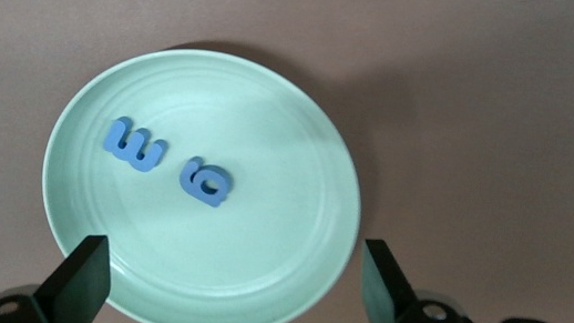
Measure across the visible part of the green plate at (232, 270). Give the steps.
Real size ~ 19.8 cm
Opposite edges: (96, 77), (309, 306)
Size in pixels = sqrt((309 - 96)**2 + (306 - 77)**2) = 313 px
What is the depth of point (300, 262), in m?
0.288
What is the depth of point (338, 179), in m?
0.263
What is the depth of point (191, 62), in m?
0.257
